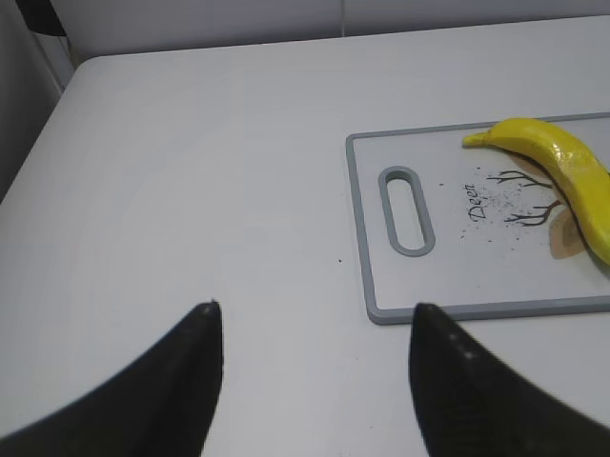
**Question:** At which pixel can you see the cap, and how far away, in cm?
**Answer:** I can't spot any cap.

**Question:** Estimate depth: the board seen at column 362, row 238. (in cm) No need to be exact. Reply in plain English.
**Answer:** It's 42cm away.

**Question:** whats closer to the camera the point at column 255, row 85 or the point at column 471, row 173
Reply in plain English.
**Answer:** The point at column 471, row 173 is closer to the camera.

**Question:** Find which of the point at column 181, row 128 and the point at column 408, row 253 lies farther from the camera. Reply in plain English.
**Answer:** The point at column 181, row 128, I'd say.

